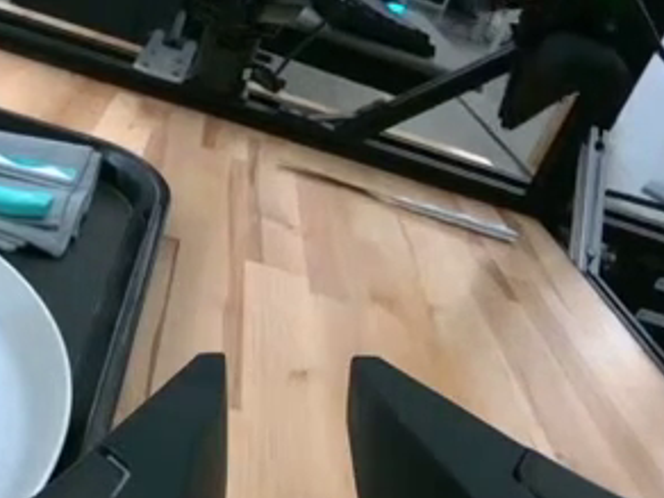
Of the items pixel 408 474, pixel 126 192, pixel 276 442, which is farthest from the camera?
pixel 126 192

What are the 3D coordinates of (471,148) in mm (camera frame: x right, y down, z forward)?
(151, -111, 850)

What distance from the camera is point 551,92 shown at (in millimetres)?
624

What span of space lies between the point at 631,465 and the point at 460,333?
0.421ft

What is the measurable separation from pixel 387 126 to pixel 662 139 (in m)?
3.513

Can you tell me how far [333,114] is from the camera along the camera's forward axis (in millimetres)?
805

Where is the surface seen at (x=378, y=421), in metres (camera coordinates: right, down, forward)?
(0.005, 0.021, 0.091)

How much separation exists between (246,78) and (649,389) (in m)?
0.459

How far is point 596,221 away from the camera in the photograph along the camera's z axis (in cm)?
77.9

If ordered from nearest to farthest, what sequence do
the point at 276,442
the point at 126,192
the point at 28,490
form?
the point at 28,490 < the point at 276,442 < the point at 126,192

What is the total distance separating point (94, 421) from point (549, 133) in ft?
2.328

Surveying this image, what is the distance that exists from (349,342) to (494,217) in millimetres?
369

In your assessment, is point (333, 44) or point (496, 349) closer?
point (496, 349)

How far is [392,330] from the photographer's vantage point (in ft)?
1.595

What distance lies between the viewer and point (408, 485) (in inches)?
3.24

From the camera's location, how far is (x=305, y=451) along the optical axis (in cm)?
34.7

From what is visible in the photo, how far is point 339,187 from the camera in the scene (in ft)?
2.262

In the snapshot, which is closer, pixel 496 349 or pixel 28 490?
pixel 28 490

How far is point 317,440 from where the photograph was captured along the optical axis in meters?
0.357

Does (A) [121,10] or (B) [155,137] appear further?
(A) [121,10]

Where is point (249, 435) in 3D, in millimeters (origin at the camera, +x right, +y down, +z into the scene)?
(-39, 87, 340)

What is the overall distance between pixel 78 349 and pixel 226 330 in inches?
4.02

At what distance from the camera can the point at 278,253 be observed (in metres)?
0.523
